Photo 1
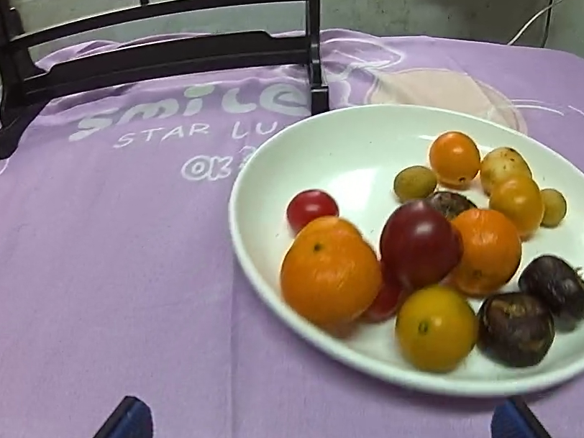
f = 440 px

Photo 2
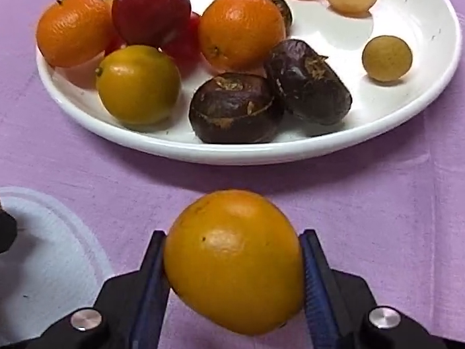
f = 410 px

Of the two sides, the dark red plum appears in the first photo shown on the right.
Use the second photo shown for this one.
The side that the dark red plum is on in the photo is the left.
